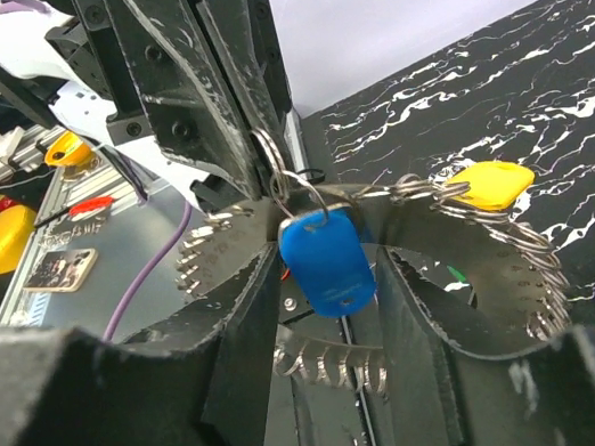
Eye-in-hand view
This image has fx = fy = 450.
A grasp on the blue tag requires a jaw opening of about 2.2 cm.
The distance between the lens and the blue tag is 12.7 cm.
